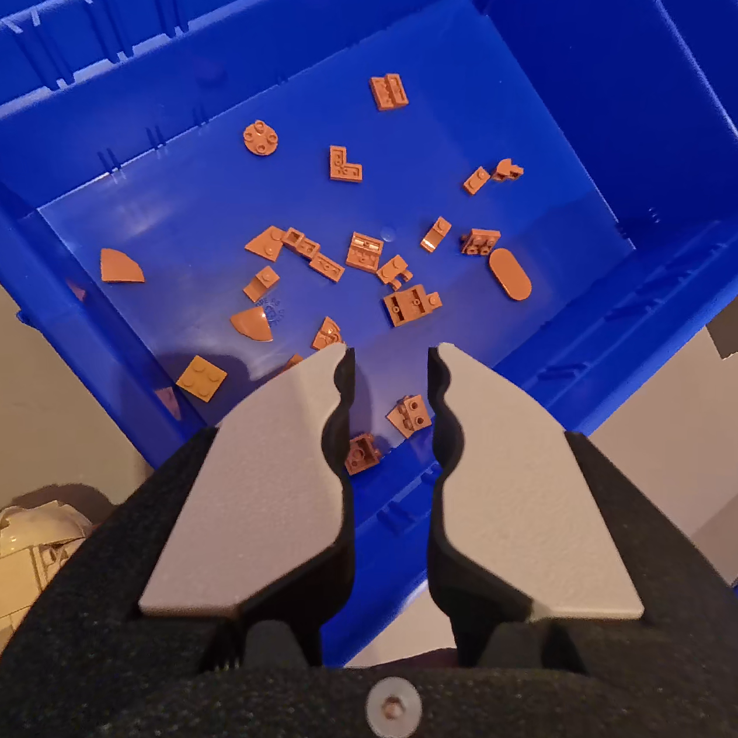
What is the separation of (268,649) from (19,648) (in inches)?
1.20

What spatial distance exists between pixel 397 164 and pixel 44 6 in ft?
0.50

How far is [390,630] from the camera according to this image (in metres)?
0.23

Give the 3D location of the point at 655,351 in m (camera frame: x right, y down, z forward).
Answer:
(0.104, -0.006, 0.163)

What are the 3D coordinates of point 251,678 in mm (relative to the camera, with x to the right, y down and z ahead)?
(-13, 34, 51)

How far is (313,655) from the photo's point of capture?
13.0 cm

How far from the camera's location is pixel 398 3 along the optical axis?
25.1 centimetres

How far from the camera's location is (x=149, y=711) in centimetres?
4.9

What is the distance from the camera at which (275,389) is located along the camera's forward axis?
0.351 feet

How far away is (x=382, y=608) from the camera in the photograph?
5.26 inches

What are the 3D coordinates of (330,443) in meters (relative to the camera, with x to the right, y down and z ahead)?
(-0.007, 0.015, 0.095)

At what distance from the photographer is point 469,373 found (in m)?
0.11

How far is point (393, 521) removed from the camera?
173mm

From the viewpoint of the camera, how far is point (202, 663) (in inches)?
2.25
